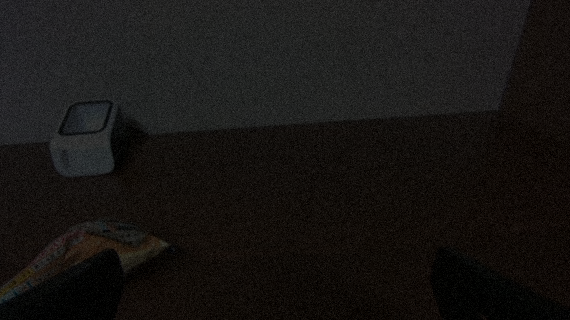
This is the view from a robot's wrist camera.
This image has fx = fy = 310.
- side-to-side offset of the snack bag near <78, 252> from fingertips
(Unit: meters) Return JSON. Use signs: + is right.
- {"right_m": -0.156}
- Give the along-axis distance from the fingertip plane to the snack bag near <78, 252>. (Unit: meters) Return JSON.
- {"value_m": 0.119}
